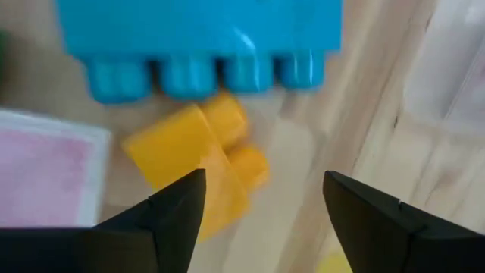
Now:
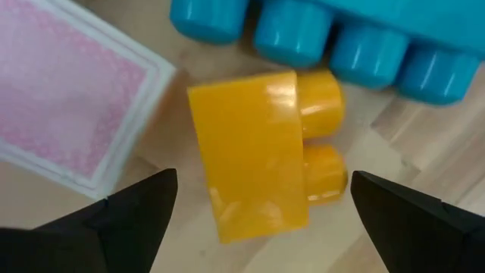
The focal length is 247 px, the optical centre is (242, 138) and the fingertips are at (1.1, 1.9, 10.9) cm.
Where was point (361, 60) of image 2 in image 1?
[244, 78]
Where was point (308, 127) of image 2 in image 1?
[225, 140]
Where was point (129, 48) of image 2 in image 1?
[67, 131]
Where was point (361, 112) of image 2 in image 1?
[267, 109]
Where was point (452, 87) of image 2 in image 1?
[313, 76]
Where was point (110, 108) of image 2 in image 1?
[68, 178]
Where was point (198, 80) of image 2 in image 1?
[131, 133]
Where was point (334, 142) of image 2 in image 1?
[254, 138]
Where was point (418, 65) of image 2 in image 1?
[286, 69]
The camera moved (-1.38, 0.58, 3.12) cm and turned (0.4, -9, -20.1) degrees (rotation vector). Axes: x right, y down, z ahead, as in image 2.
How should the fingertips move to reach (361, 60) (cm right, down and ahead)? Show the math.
In image 1: (244, 78)
Lens distortion: small
Corrected for the turn = (244, 78) rotated by (-0.4, 9, 20.1) degrees = (303, 90)
Parallax in x = 303 - 361 = -58 px
Pixels from centre = 303 - 242 = 61 px
Depth = (focal length * move right - pixels from centre * move ahead) / parallax = (247 * (-1.38) - 61 * 3.12) / (-58) = (-340.86 - 190.32) / (-58) = -531.18 / (-58) = 9.2 cm
Right of the camera = (x - centre x) * depth / focal length = (361 - 242) * 9.2 / 247 = 4.4 cm
Down from the camera = (y - centre y) * depth / focal length = (60 - 138) * 9.2 / 247 = -2.9 cm
Offset = (right, down, depth) - fingertips = (4.4, -2.9, 9.2) - (1.1, 1.9, 10.9) = (3.3, -4.8, -1.7) cm
Between the fingers? no
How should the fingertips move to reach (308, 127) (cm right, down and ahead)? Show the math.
In image 1: (225, 140)
Lens distortion: small
Corrected for the turn = (225, 140) rotated by (-0.4, 9, 20.1) degrees = (263, 142)
Parallax in x = 263 - 308 = -45 px
Pixels from centre = 263 - 242 = 21 px
Depth = (focal length * move right - pixels from centre * move ahead) / parallax = (247 * (-1.38) - 21 * 3.12) / (-45) = (-340.86 - 65.52) / (-45) = -406.38 / (-45) = 9.0 cm
Right of the camera = (x - centre x) * depth / focal length = (308 - 242) * 9.0 / 247 = 2.4 cm
Down from the camera = (y - centre y) * depth / focal length = (127 - 138) * 9.0 / 247 = -0.4 cm
Offset = (right, down, depth) - fingertips = (2.4, -0.4, 9.0) - (1.1, 1.9, 10.9) = (1.3, -2.3, -1.9) cm
Between the fingers? no
